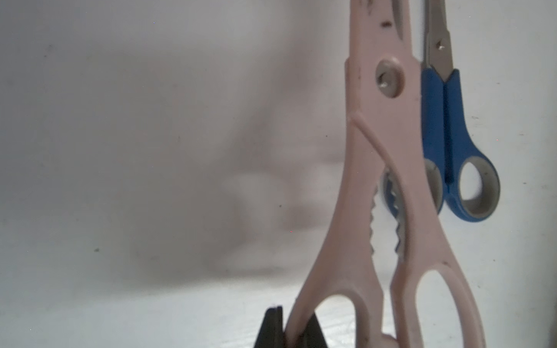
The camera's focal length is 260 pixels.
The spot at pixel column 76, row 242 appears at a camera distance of 11.7 centimeters.
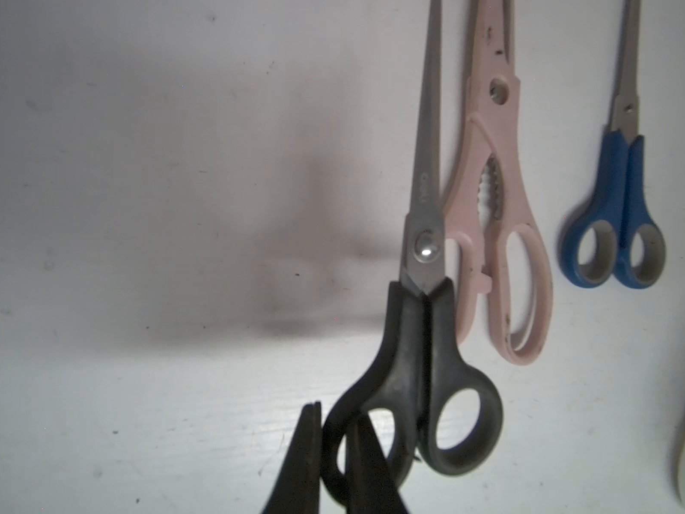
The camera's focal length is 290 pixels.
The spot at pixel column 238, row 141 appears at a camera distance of 11.9 centimeters.
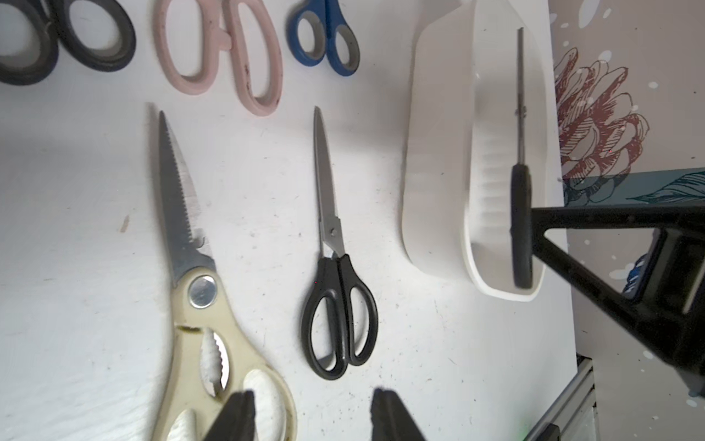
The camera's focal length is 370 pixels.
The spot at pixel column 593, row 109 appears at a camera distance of 68.4 centimeters.
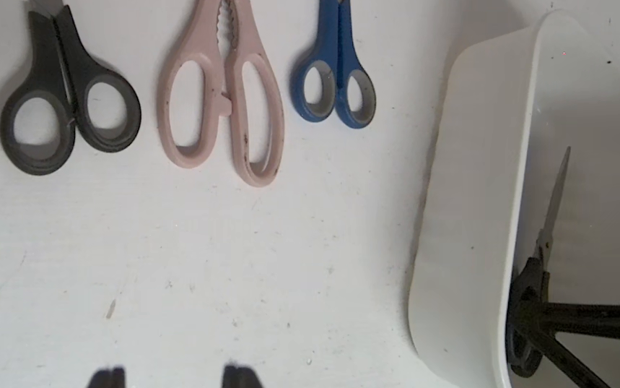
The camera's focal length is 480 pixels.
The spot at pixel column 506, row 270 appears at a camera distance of 30.5 centimeters.
